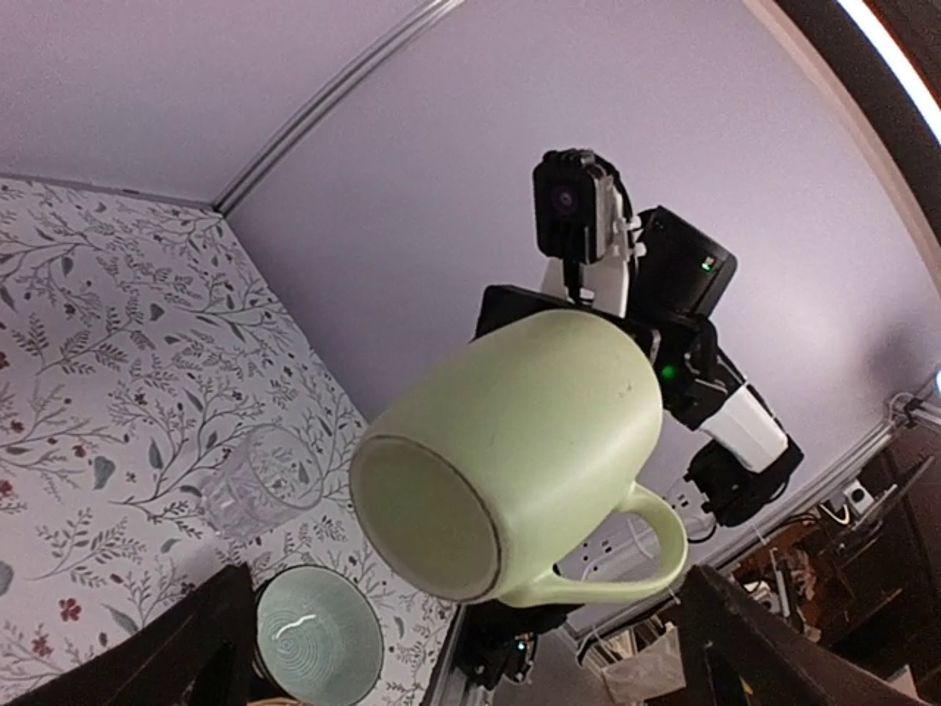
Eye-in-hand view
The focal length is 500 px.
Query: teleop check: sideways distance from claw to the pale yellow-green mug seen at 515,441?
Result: right: 1.2 centimeters
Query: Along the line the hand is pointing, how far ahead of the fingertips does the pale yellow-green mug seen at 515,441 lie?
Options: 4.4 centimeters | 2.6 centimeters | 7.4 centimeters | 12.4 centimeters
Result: 4.4 centimeters
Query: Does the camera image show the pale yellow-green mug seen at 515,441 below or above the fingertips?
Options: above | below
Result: above
